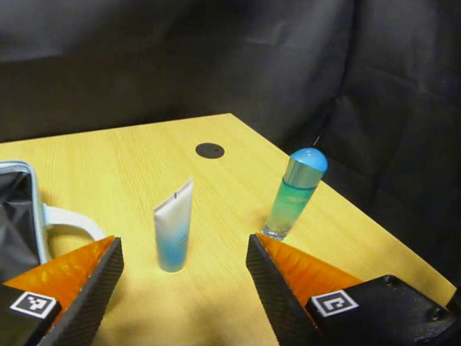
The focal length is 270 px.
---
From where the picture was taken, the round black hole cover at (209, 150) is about 468 millimeters away.
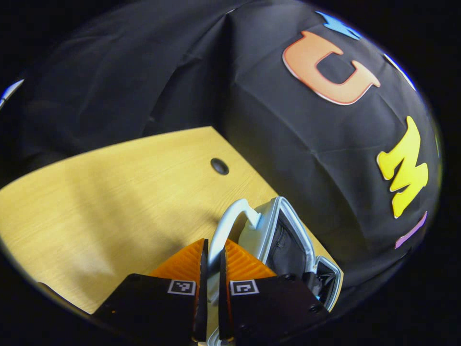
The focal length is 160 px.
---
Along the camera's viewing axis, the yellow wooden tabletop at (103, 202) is 133 millimeters out.
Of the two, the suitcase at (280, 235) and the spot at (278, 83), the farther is the spot at (278, 83).
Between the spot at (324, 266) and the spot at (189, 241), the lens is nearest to the spot at (189, 241).
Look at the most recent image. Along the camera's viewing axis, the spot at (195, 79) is 397 millimeters out.
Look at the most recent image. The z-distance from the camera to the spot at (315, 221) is 445 millimeters.
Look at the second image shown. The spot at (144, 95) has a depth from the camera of 352 millimeters.
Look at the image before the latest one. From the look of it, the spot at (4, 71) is 266 millimeters from the camera.
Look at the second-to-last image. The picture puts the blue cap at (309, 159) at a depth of 223 millimeters.
